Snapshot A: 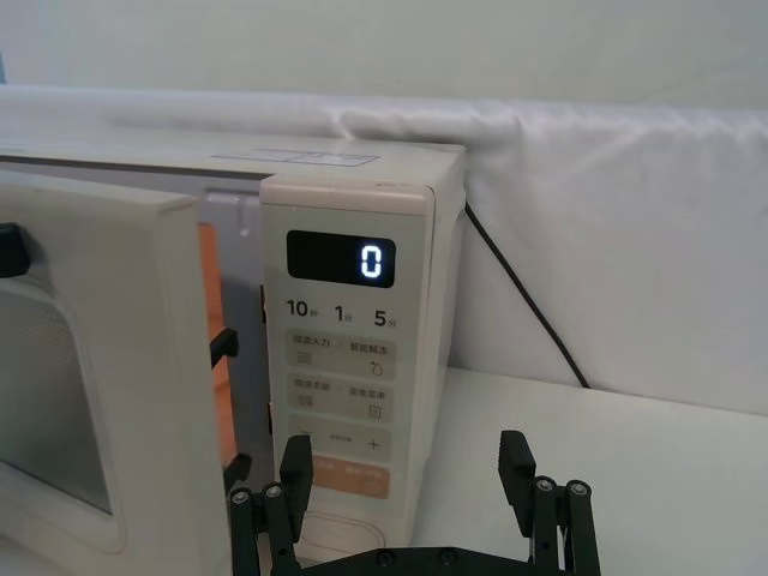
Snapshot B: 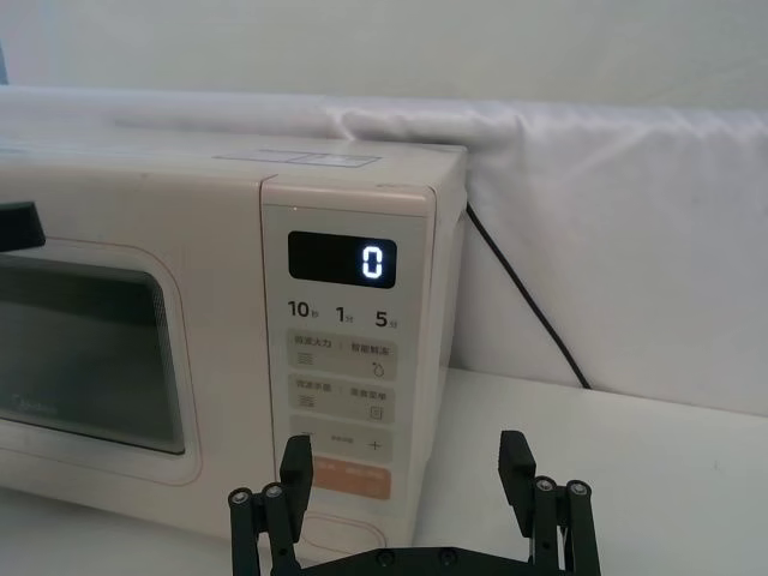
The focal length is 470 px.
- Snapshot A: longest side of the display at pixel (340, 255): 2.0 inches.
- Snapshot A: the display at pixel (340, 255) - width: 0.9 inches.
